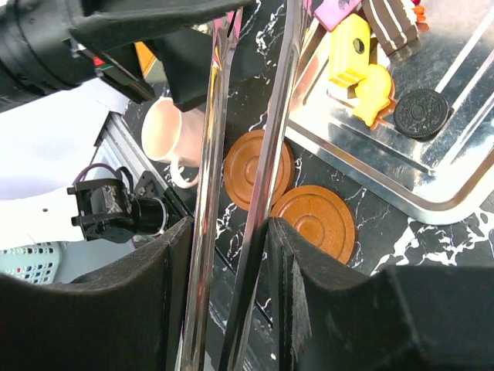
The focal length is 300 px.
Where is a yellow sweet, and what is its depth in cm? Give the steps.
Position in the image: (373, 90)
Endpoints: (357, 85), (388, 104)
Apparent size = √((388 − 357)² + (104 − 85)²) = 36 px
Physical size ≈ 3.8 cm
Depth = focal length × physical size / apparent size = 300 × 3.8 / 36 = 31.7 cm
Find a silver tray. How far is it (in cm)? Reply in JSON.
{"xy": [436, 179], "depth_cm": 28.3}
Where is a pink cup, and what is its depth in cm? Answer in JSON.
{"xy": [167, 141], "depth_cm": 43.6}
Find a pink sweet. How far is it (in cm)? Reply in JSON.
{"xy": [328, 18], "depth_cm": 32.7}
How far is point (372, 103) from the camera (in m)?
0.31
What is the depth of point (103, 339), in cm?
5.6
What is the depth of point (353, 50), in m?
0.31
